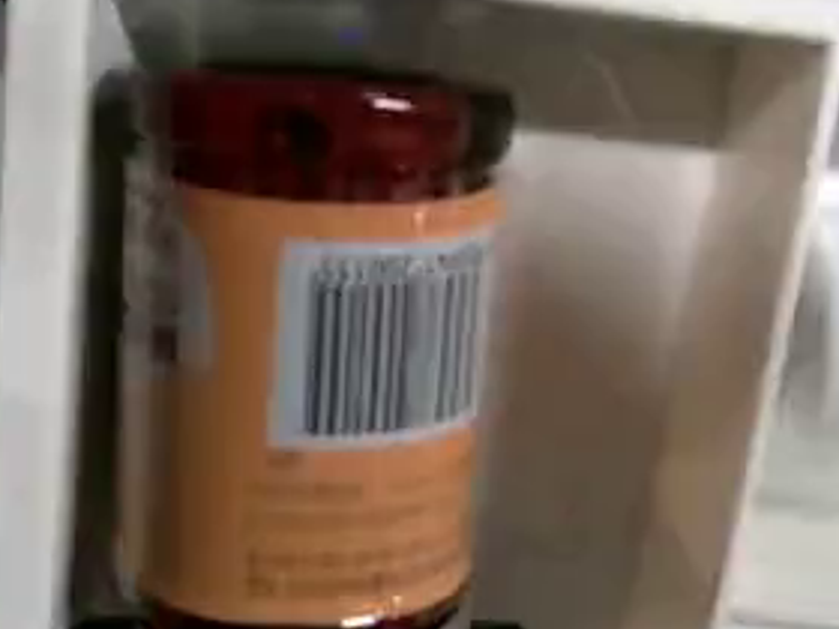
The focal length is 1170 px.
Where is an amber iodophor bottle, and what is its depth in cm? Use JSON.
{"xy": [313, 208], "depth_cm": 11.1}
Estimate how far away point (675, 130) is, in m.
0.149
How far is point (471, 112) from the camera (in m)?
0.116
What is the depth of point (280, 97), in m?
0.109
